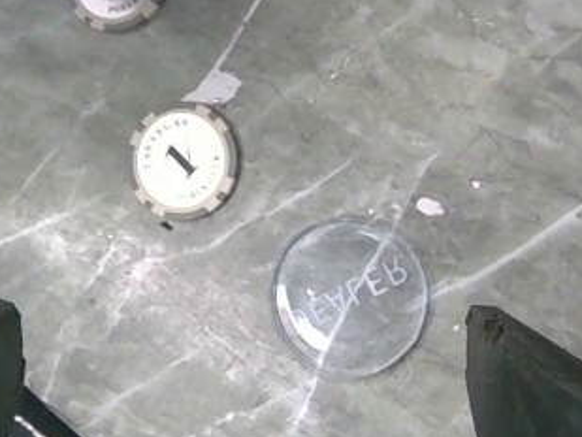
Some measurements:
1. What's the range from the camera to the surface at column 275, row 292?
~0.266 metres.
2. How far away does the surface at column 110, row 142 sit from the point where this was shot?
~0.284 metres.
3. At what distance from the camera does the surface at column 123, row 108 appear?
~0.283 metres.
4. What is the depth value of the surface at column 100, row 97?
~0.285 metres.
5. Find the depth of the surface at column 162, row 112.
~0.278 metres.
6. How much distance separates the camera from the surface at column 266, row 31?
~0.269 metres.
7. Could you tell me how far apart the surface at column 356, row 358 and the surface at column 162, row 112 really are?
~0.105 metres.
